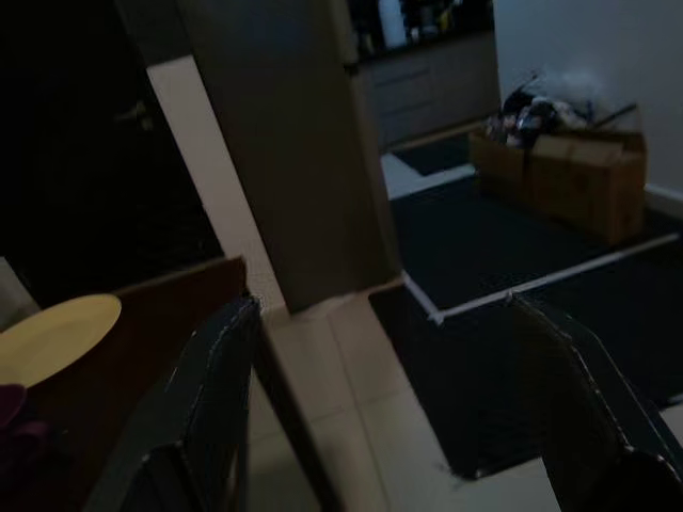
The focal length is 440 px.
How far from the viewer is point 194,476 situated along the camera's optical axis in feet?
0.22

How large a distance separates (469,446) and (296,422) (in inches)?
18.06

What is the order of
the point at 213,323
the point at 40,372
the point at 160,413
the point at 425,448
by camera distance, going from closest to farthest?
the point at 160,413
the point at 213,323
the point at 40,372
the point at 425,448

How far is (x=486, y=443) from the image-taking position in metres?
1.01

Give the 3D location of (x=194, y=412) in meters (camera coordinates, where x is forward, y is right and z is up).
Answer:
(0.069, -0.024, -0.025)

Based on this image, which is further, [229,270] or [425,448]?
[425,448]

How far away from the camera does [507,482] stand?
36.22 inches

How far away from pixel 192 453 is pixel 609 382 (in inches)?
2.73

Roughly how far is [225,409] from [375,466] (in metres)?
1.07

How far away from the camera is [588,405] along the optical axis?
0.246 ft

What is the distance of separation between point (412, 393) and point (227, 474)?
46.65 inches

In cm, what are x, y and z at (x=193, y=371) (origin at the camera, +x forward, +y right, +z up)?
(7.6, -2.6, -2.0)

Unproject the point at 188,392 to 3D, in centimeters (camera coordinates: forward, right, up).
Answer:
(7.2, -2.6, -2.3)

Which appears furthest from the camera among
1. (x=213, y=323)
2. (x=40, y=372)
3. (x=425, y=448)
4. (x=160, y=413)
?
(x=425, y=448)

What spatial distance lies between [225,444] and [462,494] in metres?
1.01

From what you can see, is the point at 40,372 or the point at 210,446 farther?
the point at 40,372

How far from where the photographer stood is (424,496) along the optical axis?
37.11 inches

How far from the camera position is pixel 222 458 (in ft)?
0.25

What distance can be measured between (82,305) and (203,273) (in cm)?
20.1

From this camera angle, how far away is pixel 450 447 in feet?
3.36

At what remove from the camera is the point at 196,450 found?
2.65 inches

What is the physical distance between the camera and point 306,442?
83.0cm

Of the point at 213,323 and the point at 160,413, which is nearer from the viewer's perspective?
the point at 160,413
